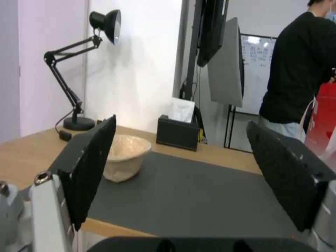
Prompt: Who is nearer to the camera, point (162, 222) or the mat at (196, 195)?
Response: point (162, 222)

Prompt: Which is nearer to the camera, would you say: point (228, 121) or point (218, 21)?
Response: point (218, 21)

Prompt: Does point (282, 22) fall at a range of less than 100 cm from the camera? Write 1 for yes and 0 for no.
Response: 0

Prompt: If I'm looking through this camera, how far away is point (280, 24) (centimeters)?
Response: 261.9 cm

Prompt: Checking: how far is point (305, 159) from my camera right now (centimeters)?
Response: 8.4 cm

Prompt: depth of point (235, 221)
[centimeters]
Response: 41.7 cm

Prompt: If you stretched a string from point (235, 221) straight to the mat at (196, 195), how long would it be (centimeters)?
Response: 11.3 cm

